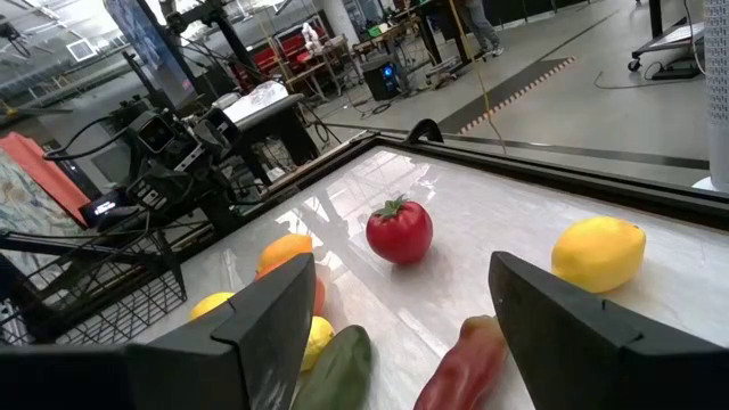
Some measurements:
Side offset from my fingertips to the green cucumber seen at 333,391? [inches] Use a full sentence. Seen from the wrist camera, the green cucumber seen at 333,391 is offset from the fingertips by 1.5 inches left.
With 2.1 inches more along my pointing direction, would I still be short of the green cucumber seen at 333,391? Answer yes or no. Yes
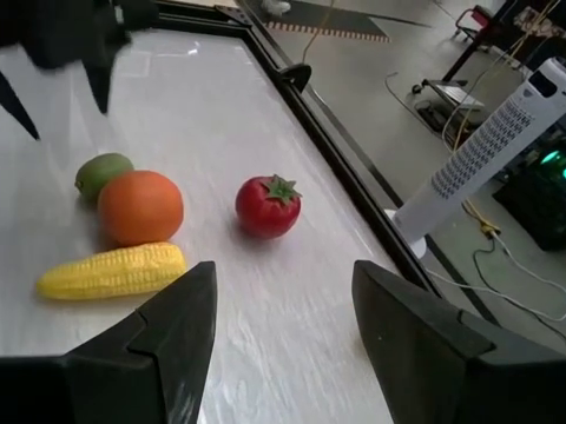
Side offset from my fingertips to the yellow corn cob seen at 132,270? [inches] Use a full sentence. Seen from the wrist camera, the yellow corn cob seen at 132,270 is offset from the fingertips by 4.3 inches left.
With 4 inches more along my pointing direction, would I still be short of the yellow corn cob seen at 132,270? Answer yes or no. Yes
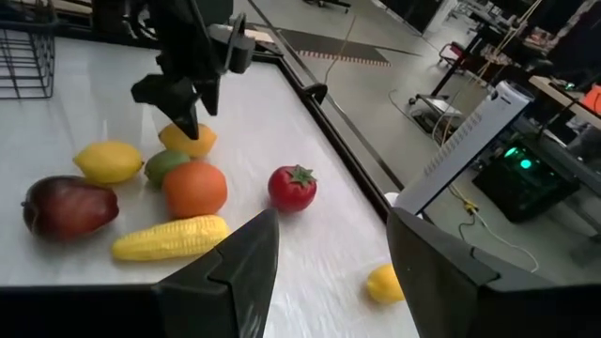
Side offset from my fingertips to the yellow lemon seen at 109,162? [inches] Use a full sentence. Seen from the wrist camera, the yellow lemon seen at 109,162 is offset from the fingertips by 9.5 inches left.
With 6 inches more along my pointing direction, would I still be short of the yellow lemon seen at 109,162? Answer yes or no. Yes
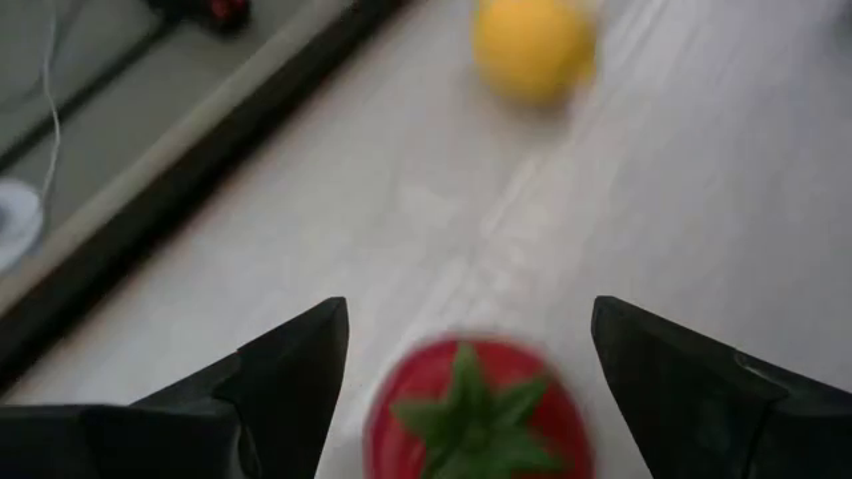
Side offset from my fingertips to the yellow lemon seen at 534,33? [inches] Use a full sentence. Seen from the wrist camera, the yellow lemon seen at 534,33 is offset from the fingertips by 1.5 inches right.
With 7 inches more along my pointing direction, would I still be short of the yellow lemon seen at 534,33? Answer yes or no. No
